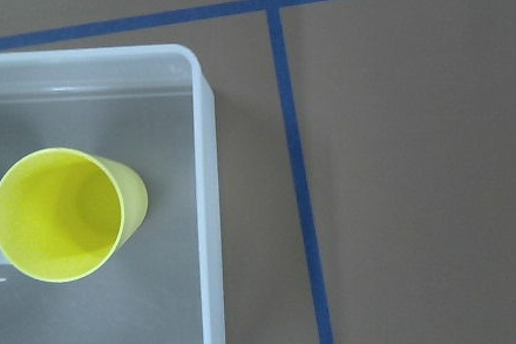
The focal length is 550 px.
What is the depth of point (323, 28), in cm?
40.0
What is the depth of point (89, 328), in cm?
38.8
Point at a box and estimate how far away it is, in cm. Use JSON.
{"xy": [126, 332], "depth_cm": 38.7}
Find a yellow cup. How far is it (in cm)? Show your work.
Position in the image: (68, 206)
Endpoints: (16, 163), (111, 254)
Size in pixels = √((111 - 16)² + (254 - 163)²) = 132 px
Physical size ≈ 8.5 cm
Distance from the camera = focal length × physical size / size in pixels = 550 × 8.5 / 132 = 35.4 cm
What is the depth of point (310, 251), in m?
0.390
